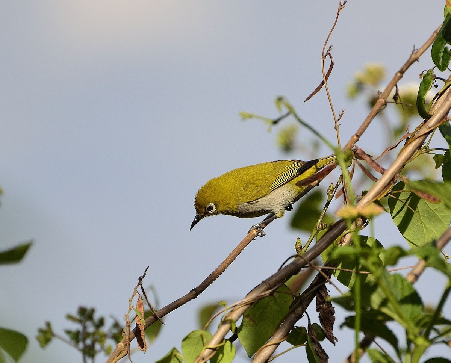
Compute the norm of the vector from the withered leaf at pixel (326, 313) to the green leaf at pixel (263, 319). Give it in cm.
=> About 4.3 cm
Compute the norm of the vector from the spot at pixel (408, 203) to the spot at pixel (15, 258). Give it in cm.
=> About 25.4 cm
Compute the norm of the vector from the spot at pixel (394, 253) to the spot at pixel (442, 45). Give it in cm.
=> About 17.2 cm
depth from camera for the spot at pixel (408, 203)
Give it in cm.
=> About 43.3 cm
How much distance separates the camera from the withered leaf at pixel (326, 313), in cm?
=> About 40.8 cm
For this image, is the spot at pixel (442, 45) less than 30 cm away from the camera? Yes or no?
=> No
